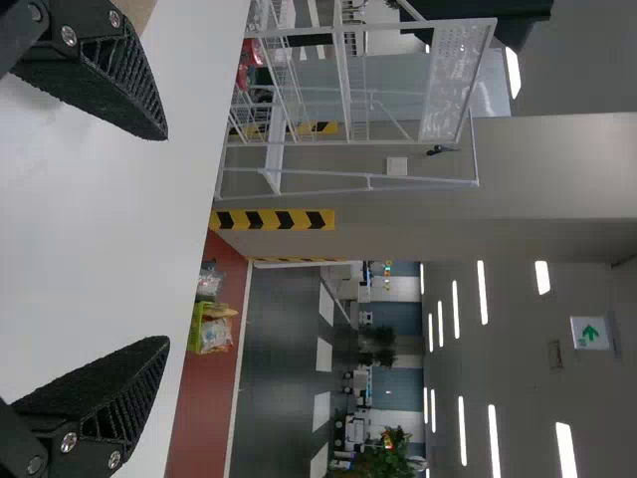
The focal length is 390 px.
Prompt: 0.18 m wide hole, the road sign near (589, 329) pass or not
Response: no

